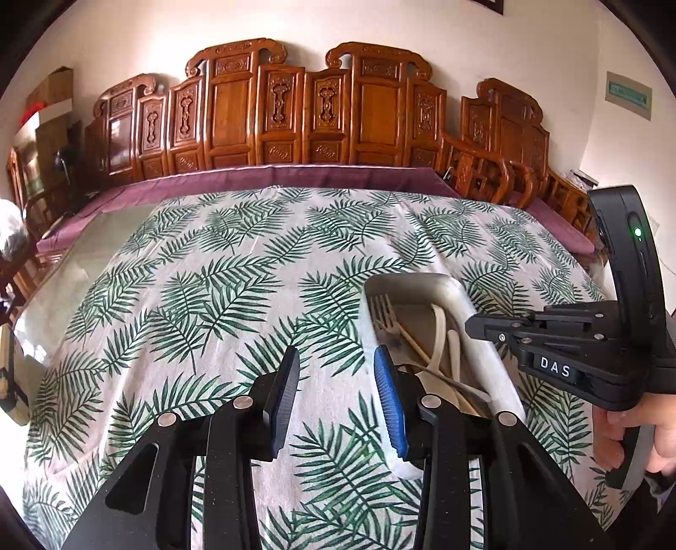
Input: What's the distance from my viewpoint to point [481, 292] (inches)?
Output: 13.9 inches
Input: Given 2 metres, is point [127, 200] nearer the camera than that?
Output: Yes
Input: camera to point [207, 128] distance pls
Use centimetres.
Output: 96.1 centimetres
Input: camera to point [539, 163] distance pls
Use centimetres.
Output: 111.1 centimetres
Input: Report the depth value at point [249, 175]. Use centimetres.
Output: 94.7 centimetres
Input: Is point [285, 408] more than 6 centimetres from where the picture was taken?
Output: Yes
